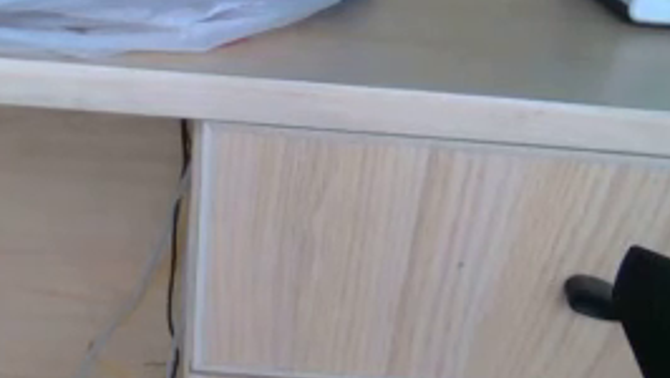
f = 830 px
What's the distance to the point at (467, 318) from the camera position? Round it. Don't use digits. Fifteen inches
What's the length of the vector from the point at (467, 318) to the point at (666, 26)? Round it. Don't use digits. Seven inches
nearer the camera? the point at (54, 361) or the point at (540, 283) The point at (540, 283)
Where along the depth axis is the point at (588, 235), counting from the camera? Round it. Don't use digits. Fourteen inches
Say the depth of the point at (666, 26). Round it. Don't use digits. Seventeen inches
